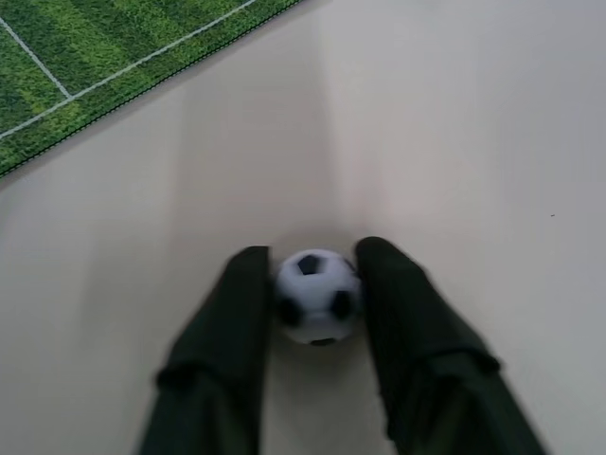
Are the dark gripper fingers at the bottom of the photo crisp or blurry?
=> blurry
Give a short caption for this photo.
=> Gripper closing on a mini soccer ball
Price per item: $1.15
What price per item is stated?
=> $1.15
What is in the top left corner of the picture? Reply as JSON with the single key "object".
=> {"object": "green mat printed like a grass sports field"}
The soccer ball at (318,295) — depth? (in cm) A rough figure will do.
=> Roughly 8 cm.
